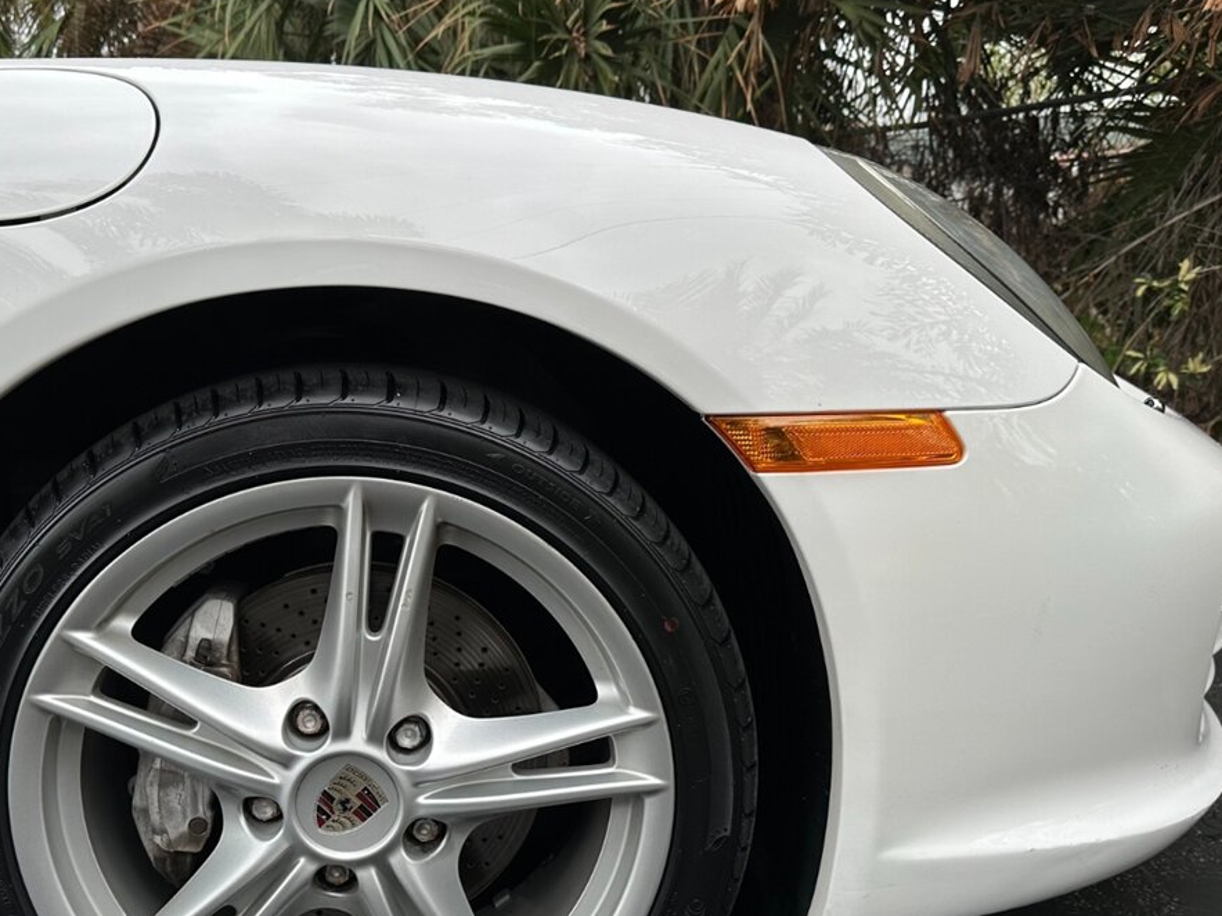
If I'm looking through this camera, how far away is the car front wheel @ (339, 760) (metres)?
1.145
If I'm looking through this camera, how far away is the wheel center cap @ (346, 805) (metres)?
1.155
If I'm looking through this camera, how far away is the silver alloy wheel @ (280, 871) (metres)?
1.164
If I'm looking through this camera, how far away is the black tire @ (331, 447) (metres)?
1.114
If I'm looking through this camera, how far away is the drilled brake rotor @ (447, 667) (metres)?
1.301
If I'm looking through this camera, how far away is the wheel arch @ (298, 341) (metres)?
1.259
